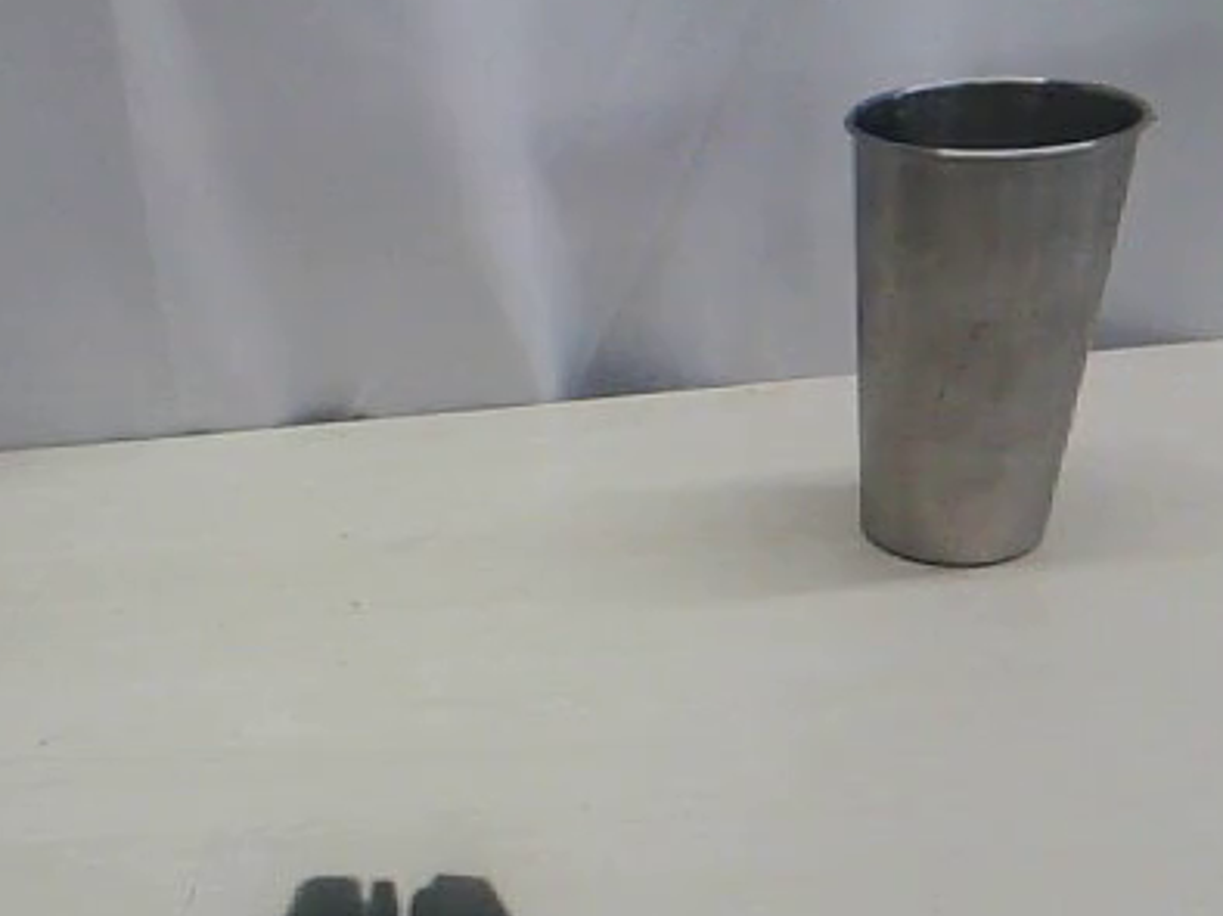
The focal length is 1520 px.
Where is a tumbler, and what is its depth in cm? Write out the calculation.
Location: (982, 318)
Endpoints: (999, 79), (999, 563)
Size in the image = 563 − 79 = 484 px
True size ≈ 16.4 cm
Depth = focal length × true size / size in the image = 1520 × 16.4 / 484 = 51.5 cm
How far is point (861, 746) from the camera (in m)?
0.445
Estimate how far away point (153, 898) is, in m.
0.420
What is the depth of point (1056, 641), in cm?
48.1
